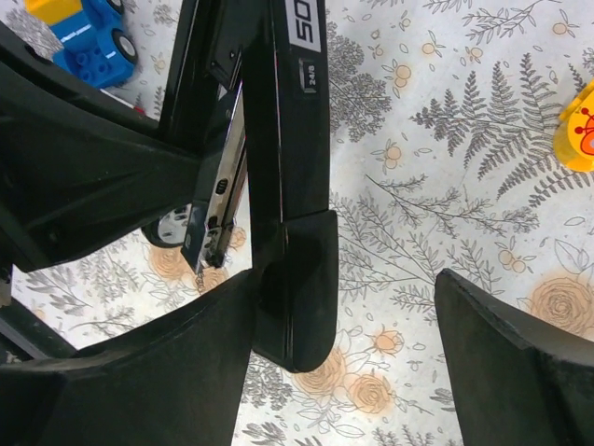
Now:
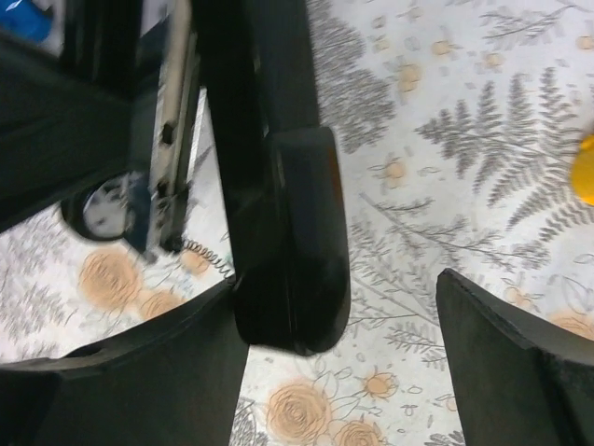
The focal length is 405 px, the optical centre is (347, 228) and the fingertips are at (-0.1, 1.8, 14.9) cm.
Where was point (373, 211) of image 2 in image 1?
[376, 188]
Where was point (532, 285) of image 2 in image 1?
[525, 247]
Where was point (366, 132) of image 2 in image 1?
[368, 123]
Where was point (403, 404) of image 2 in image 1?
[409, 360]
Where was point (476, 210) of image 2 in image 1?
[467, 182]
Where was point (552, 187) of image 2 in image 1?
[538, 157]
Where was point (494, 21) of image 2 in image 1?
[475, 21]
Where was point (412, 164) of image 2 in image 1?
[408, 147]
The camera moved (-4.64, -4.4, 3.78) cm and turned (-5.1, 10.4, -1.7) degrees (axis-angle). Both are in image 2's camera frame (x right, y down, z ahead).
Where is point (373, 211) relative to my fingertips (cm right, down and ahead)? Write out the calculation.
Same point in image 1: (376, 188)
Lens distortion: small
Corrected for the turn = (376, 188) rotated by (5.1, -10.4, 1.7) degrees = (304, 151)
Disparity in x = 304 - 373 = -69 px
Pixels from centre = 304 - 347 = -43 px
Depth = (focal length * move right - pixels from centre * move ahead) / disparity = (405 * (-4.64) - (-43) * 3.78) / (-69) = (-1879.2 - (-162.54)) / (-69) = -1716.66 / (-69) = 24.9 cm
Right of the camera = (x - centre x) * depth / focal length = (373 - 347) * 24.9 / 405 = 1.6 cm
Down from the camera = (y - centre y) * depth / focal length = (211 - 228) * 24.9 / 405 = -1.0 cm
Offset = (right, down, depth) - fingertips = (1.6, -1.0, 24.9) - (-0.1, 1.8, 14.9) = (1.7, -2.8, 10.0) cm
Between the fingers? no
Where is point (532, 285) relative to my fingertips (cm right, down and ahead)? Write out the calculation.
Same point in image 1: (525, 247)
Lens distortion: small
Corrected for the turn = (525, 247) rotated by (5.1, -10.4, 1.7) degrees = (443, 215)
Disparity in x = 443 - 532 = -89 px
Pixels from centre = 443 - 347 = 96 px
Depth = (focal length * move right - pixels from centre * move ahead) / disparity = (405 * (-4.64) - 96 * 3.78) / (-89) = (-1879.2 - 362.88) / (-89) = -2242.08 / (-89) = 25.2 cm
Right of the camera = (x - centre x) * depth / focal length = (532 - 347) * 25.2 / 405 = 11.5 cm
Down from the camera = (y - centre y) * depth / focal length = (285 - 228) * 25.2 / 405 = 3.5 cm
Offset = (right, down, depth) - fingertips = (11.5, 3.5, 25.2) - (-0.1, 1.8, 14.9) = (11.6, 1.7, 10.3) cm
Between the fingers? no
